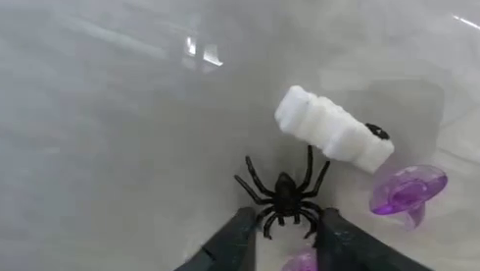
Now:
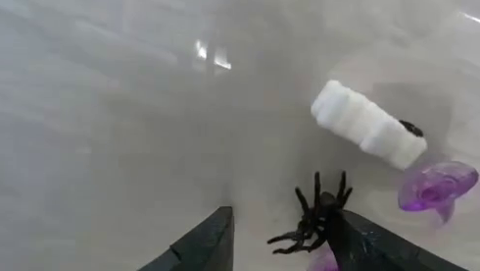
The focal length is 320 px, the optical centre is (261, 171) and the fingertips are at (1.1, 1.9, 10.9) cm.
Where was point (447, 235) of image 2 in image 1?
[420, 237]
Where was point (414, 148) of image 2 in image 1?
[380, 152]
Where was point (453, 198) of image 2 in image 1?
[422, 202]
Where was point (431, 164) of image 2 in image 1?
[403, 167]
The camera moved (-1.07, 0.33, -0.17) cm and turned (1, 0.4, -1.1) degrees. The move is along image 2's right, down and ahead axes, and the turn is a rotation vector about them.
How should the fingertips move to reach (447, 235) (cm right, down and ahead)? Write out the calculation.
In image 1: (420, 237)
Lens distortion: small
Without the rotation = (420, 237) rotated by (-1, -0.4, 1.1) degrees = (416, 246)
Shift in x = 416 - 447 = -31 px
Pixels from centre = 416 - 261 = 155 px
Depth = (focal length * move right - pixels from centre * move ahead) / shift = (320 * (-1.07) - 155 * (-0.17)) / (-31) = (-342.4 - (-26.35)) / (-31) = -316.05 / (-31) = 10.2 cm
Right of the camera = (x - centre x) * depth / focal length = (447 - 261) * 10.2 / 320 = 5.9 cm
Down from the camera = (y - centre y) * depth / focal length = (235 - 171) * 10.2 / 320 = 2.0 cm
Offset = (right, down, depth) - fingertips = (5.9, 2.0, 10.2) - (1.1, 1.9, 10.9) = (4.8, 0.1, -0.7) cm
Between the fingers? maybe
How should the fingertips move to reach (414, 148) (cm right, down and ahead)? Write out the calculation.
In image 1: (380, 152)
Lens distortion: small
Without the rotation = (380, 152) rotated by (-1, -0.4, 1.1) degrees = (378, 160)
Shift in x = 378 - 414 = -36 px
Pixels from centre = 378 - 261 = 117 px
Depth = (focal length * move right - pixels from centre * move ahead) / shift = (320 * (-1.07) - 117 * (-0.17)) / (-36) = (-342.4 - (-19.89)) / (-36) = -322.51 / (-36) = 9.0 cm
Right of the camera = (x - centre x) * depth / focal length = (414 - 261) * 9.0 / 320 = 4.3 cm
Down from the camera = (y - centre y) * depth / focal length = (148 - 171) * 9.0 / 320 = -0.6 cm
Offset = (right, down, depth) - fingertips = (4.3, -0.6, 9.0) - (1.1, 1.9, 10.9) = (3.2, -2.5, -1.9) cm
Between the fingers? no
